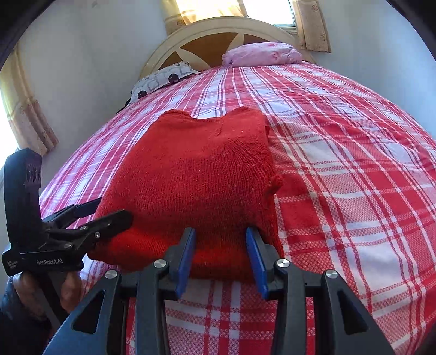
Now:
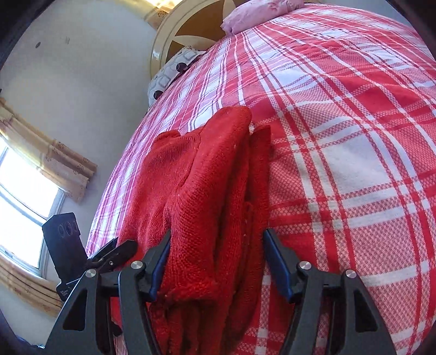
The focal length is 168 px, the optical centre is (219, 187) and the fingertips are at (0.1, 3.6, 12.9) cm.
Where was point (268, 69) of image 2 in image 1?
[264, 100]
